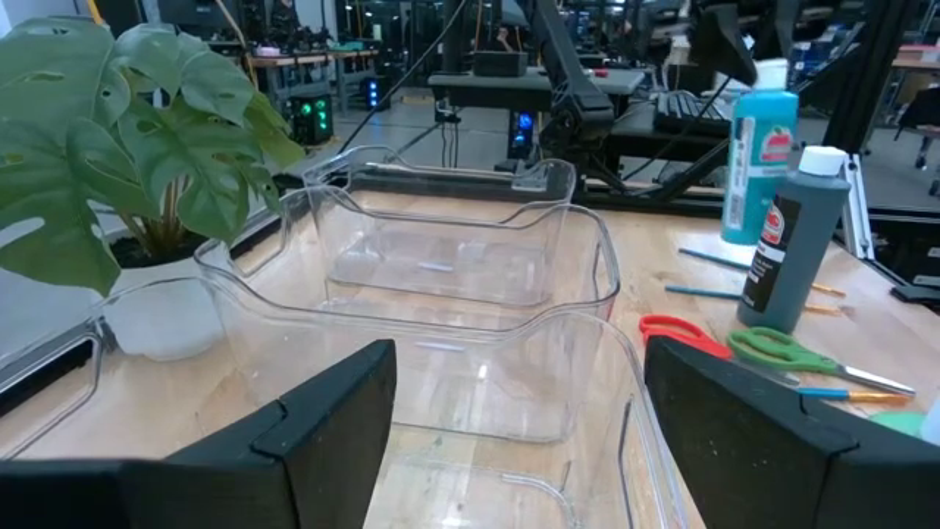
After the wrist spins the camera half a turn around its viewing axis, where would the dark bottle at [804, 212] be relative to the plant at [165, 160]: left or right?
left
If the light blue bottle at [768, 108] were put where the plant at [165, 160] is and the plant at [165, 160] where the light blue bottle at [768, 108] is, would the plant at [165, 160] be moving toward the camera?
no
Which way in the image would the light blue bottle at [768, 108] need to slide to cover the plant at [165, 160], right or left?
left
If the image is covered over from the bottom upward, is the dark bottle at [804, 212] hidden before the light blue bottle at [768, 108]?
yes
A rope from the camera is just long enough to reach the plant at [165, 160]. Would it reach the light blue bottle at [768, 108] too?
no
